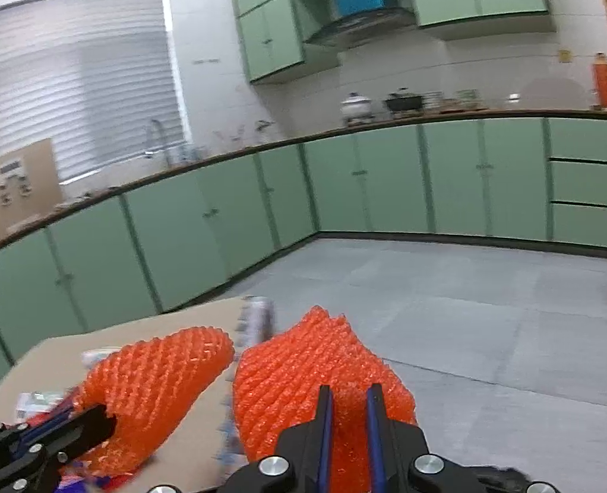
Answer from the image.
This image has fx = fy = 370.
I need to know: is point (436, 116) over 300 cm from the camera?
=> no
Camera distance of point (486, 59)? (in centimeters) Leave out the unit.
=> 204
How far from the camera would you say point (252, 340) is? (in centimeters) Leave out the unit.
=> 46
